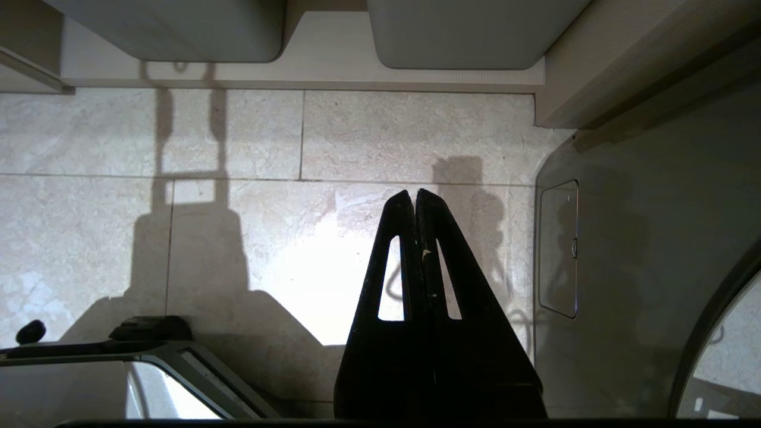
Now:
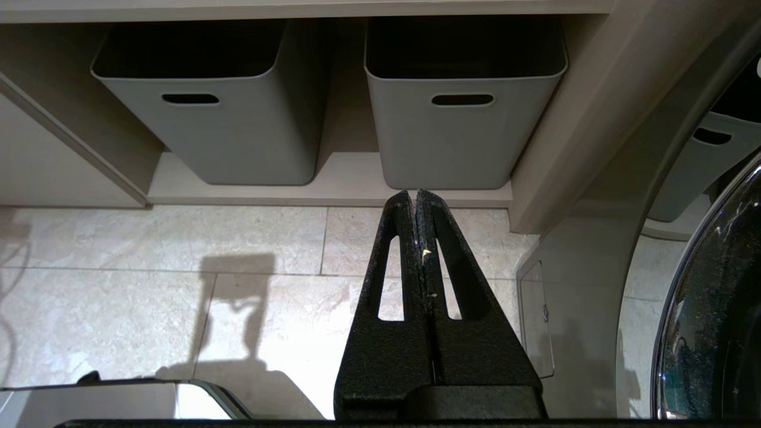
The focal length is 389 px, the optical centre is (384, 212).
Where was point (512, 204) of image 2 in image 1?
[542, 90]
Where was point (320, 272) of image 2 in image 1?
[299, 176]
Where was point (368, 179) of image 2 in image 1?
[354, 54]
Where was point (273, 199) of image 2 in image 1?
[230, 81]
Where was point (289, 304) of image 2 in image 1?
[265, 215]
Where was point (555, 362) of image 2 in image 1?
[579, 304]
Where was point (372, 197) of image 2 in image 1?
[360, 78]
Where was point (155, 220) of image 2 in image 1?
[83, 110]
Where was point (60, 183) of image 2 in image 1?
out of view
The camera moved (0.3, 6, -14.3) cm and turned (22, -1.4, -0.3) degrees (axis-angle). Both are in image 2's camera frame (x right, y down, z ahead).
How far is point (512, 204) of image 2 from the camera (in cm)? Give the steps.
Same point in image 1: (542, 90)
Lens distortion: small
With the camera's turn undone = (542, 90) rotated by (-22, 1.4, 0.3) degrees = (546, 244)
Shift in y = 244 - 204 = 40 px
Pixels from centre = 244 - 212 = 32 px
Depth = (focal length × move down - pixels from centre × move ahead) / shift = (389 × 6 - 32 × (-14.3)) / 40 = (2334 - (-457.6)) / 40 = 2791.6 / 40 = 69.8 cm
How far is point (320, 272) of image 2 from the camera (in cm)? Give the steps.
Same point in image 1: (299, 176)
Lens distortion: small
With the camera's turn undone = (299, 176) rotated by (-22, 1.4, 0.3) degrees = (306, 328)
Shift in y = 328 - 272 = 56 px
Pixels from centre = 328 - 212 = 116 px
Depth = (focal length × move down - pixels from centre × move ahead) / shift = (389 × 6 - 116 × (-14.3)) / 56 = (2334 - (-1658.8)) / 56 = 3992.8 / 56 = 71.3 cm
